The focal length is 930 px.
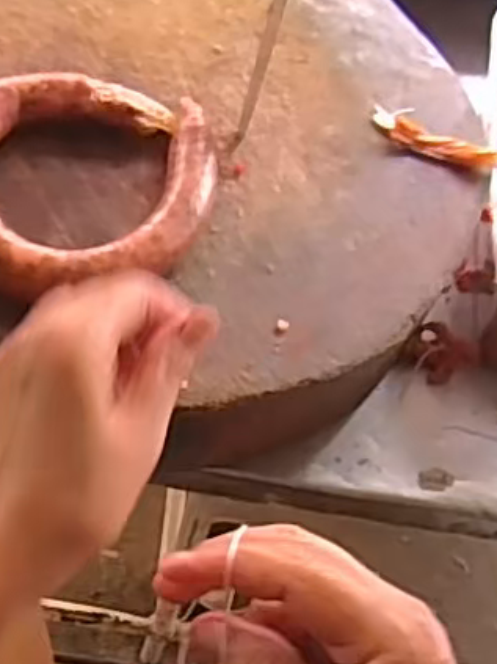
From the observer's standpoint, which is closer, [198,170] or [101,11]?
[198,170]

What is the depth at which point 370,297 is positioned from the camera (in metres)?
0.507

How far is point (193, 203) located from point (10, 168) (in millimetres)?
102

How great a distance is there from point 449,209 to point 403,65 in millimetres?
111

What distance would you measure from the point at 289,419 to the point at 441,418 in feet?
0.428

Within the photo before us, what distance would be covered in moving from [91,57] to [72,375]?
289mm

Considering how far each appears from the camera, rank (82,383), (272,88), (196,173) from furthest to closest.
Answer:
(272,88) → (196,173) → (82,383)

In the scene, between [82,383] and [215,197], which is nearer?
[82,383]

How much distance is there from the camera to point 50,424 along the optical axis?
1.102 ft

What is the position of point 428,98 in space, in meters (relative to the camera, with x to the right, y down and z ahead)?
(0.107, -0.141, 0.583)

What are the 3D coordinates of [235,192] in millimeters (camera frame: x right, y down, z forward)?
(-8, -78, 528)

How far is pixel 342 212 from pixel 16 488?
270 mm

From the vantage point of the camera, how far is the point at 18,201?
0.493 m

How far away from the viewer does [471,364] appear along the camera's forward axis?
0.603 m

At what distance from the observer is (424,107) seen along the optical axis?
579mm

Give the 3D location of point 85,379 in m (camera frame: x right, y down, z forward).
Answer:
(-0.060, 0.017, 0.338)

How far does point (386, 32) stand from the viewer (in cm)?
60.4

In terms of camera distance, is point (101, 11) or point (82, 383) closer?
point (82, 383)

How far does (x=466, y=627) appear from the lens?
1.386 m

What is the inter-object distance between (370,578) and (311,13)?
400 mm

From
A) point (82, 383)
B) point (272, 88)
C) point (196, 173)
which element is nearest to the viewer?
point (82, 383)

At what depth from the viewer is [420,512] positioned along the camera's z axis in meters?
0.556

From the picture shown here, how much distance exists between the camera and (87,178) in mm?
514
